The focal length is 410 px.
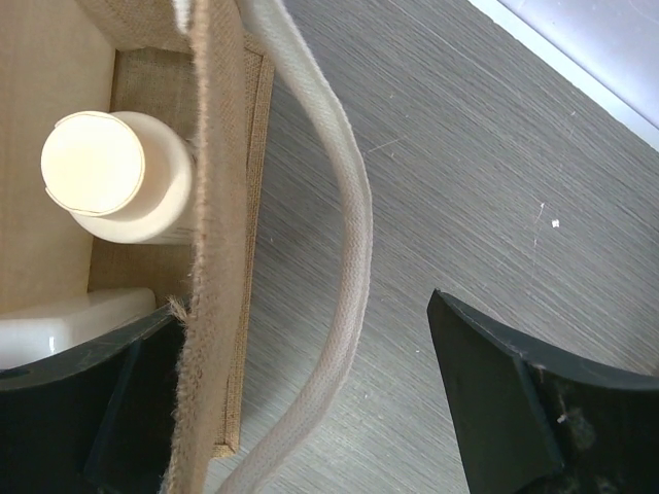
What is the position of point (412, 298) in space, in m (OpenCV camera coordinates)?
(0.074, 0.040, 0.341)

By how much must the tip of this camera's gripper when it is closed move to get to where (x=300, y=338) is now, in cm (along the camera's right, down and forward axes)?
(-1.8, 5.4, 18.7)

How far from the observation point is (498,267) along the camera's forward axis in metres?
0.343

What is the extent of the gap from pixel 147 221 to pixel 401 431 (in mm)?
266

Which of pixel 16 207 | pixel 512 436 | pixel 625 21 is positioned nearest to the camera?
pixel 512 436

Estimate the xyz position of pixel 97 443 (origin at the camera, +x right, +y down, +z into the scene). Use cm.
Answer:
(-4.4, 3.7, 7.8)

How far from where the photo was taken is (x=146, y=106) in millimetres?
322

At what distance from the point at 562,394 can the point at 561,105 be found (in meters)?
0.355

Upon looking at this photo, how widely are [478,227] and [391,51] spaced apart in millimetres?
165

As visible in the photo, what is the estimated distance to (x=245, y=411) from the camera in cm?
33.5

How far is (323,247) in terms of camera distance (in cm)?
33.6

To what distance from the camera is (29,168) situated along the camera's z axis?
0.788ft

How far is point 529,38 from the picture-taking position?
1.128ft

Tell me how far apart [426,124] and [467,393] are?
0.899ft

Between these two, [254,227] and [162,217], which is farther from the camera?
[254,227]

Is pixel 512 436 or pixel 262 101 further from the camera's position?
pixel 262 101

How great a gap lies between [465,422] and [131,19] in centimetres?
28.4

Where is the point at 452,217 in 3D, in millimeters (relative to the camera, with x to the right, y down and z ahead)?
(108, -29, 341)

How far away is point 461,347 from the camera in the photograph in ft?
0.381

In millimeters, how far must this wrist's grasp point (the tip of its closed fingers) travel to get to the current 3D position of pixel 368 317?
197

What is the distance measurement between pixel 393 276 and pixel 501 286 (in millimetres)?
94

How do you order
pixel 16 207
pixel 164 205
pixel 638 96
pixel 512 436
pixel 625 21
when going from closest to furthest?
pixel 512 436 → pixel 164 205 → pixel 16 207 → pixel 625 21 → pixel 638 96

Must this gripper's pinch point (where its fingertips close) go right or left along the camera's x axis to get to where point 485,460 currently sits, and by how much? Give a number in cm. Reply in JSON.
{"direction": "right", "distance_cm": 4.3}

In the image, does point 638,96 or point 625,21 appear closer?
point 625,21

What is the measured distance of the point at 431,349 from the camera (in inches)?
13.47

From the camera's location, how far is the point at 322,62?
13.18 inches

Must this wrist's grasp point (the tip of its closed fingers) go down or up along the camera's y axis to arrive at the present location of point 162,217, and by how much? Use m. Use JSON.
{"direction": "up", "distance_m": 0.035}
